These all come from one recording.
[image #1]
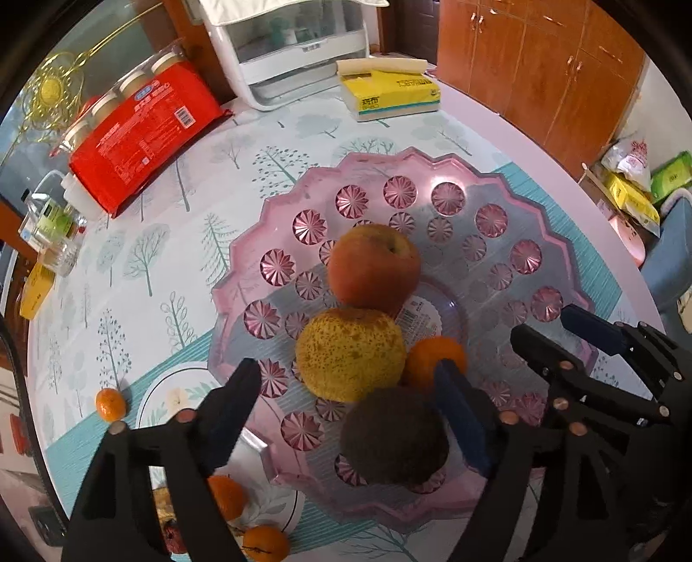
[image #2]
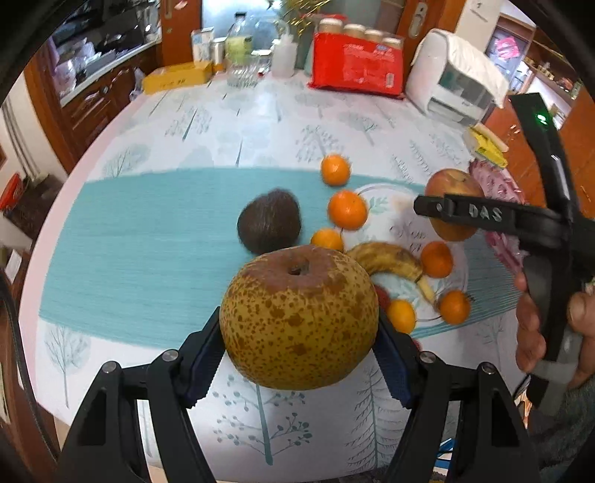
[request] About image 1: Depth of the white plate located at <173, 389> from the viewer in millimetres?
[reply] 219 mm.
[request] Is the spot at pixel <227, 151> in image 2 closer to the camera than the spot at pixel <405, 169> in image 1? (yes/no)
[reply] No.
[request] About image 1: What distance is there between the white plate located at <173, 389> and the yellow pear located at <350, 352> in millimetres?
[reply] 204 mm.
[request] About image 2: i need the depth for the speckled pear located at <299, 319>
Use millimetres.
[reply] 72 mm.
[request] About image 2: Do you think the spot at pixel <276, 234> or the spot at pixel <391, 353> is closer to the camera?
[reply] The spot at pixel <391, 353>.
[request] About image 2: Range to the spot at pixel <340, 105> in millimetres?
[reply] 428 mm.
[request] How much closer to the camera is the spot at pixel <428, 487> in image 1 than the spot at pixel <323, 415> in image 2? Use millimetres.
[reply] 40 mm.
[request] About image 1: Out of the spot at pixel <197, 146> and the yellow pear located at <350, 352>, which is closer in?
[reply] The yellow pear located at <350, 352>.
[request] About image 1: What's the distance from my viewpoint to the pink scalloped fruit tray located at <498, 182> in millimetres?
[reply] 184 mm.
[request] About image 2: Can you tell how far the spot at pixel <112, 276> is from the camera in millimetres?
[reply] 193 mm.
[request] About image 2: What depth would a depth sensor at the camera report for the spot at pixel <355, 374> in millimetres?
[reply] 185 mm.
